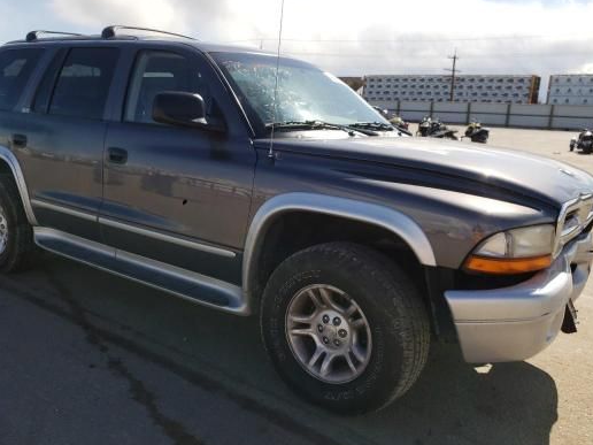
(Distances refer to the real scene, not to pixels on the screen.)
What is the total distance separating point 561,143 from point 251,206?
114ft

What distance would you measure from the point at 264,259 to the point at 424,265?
3.05ft

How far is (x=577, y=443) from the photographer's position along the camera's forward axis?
2628mm

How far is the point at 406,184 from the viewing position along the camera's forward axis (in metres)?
2.48

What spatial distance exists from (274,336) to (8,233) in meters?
2.74

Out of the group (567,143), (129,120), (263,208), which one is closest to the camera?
(263,208)

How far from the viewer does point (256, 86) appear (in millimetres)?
3273

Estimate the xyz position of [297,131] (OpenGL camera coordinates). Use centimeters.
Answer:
(0, 50, -309)

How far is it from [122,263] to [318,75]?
1914mm

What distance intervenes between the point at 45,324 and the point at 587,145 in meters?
24.4

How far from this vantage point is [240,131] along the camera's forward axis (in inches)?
117

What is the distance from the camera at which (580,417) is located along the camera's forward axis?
2.85 meters

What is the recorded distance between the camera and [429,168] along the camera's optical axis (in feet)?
8.26

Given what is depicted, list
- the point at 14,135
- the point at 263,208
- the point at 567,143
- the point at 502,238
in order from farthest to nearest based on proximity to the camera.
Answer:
the point at 567,143 → the point at 14,135 → the point at 263,208 → the point at 502,238

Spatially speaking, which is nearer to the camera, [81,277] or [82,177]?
[82,177]

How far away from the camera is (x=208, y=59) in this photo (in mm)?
3267

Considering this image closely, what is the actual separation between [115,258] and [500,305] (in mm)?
2443

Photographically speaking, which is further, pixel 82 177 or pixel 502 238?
pixel 82 177

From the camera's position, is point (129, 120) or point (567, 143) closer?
point (129, 120)

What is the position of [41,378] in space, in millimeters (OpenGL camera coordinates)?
(-1383, -849, -2951)

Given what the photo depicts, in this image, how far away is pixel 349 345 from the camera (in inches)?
107

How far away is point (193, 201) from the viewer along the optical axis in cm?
308

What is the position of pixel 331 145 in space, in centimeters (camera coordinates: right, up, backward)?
(18, 39, -281)
